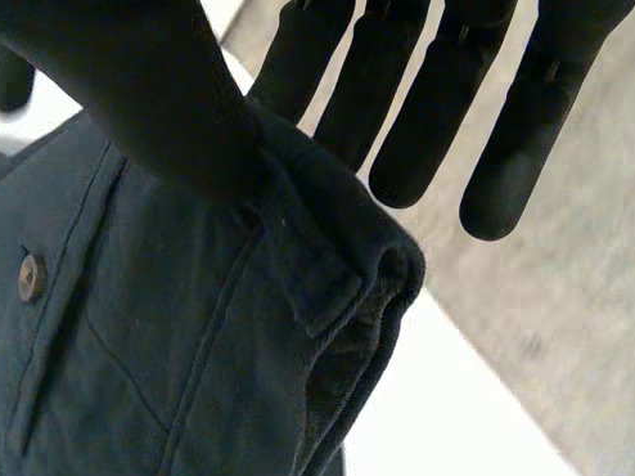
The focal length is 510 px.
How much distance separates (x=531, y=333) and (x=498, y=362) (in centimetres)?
6.5

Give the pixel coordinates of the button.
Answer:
(31, 277)

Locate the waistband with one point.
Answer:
(336,266)

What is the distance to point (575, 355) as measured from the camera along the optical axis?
64.0 centimetres

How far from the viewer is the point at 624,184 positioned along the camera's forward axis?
0.591 m

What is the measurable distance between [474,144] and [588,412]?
0.380 m

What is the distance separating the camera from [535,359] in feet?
2.200

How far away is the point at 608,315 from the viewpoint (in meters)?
0.613

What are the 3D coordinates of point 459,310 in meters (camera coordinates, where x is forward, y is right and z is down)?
(0.735, 0.207, 0.105)

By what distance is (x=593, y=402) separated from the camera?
2.067 feet

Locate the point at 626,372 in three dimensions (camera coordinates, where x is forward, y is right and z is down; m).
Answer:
(0.604, 0.375, 0.163)

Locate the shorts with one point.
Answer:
(183, 382)

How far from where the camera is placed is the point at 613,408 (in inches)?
24.25

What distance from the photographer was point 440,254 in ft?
2.459

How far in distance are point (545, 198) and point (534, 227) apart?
40 mm

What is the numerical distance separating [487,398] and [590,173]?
30.9 cm

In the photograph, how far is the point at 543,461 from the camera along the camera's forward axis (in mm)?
619

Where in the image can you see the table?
(451, 459)
